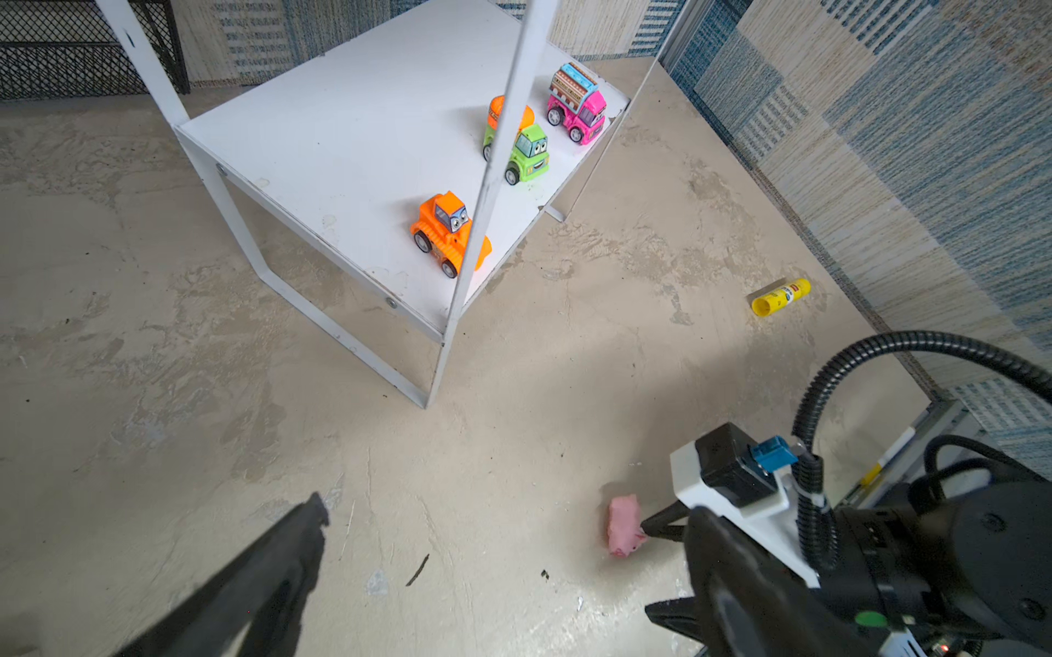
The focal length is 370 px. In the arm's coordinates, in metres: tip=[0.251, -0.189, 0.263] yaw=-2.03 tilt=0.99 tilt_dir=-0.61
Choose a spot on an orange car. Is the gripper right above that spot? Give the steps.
Orange car: at (440, 231)
Spot straight below the gripper: (433, 534)
Gap right in the image ≈ -0.022 m
Gap up in the image ≈ 0.139 m
Image right, in the arm's axes = (cos(yaw), sin(yaw)) = (cos(-2.03), sin(-2.03)) = (-0.443, -0.896)
Image up, in the arm's axes = (-sin(yaw), cos(yaw)) = (0.896, -0.443)
Move = gap right * image right + gap up * image up = -0.022 * (-0.443, -0.896) + 0.139 * (0.896, -0.443) = (0.134, -0.042) m
Target = tip + move = (0.251, -0.189) + (0.134, -0.042) = (0.385, -0.231) m
Length of the move = sqrt(0.134^2 + (-0.042)^2) = 0.140 m
Lined up (within 0.02 m)? 0.140 >= 0.02, so no
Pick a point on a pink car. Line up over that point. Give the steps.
Pink car: at (575, 103)
Spot straight below the gripper: (433, 534)
Gap right in the image ≈ 0.070 m
Gap up in the image ≈ 0.269 m
Image right, in the arm's axes = (cos(yaw), sin(yaw)) = (cos(-2.03), sin(-2.03)) = (-0.443, -0.896)
Image up, in the arm's axes = (-sin(yaw), cos(yaw)) = (0.896, -0.443)
Move = gap right * image right + gap up * image up = 0.070 * (-0.443, -0.896) + 0.269 * (0.896, -0.443) = (0.210, -0.182) m
Target = tip + move = (0.251, -0.189) + (0.210, -0.182) = (0.461, -0.371) m
Length of the move = sqrt(0.210^2 + (-0.182)^2) = 0.278 m
Lined up to begin with (within 0.02 m)? 0.278 >= 0.02, so no
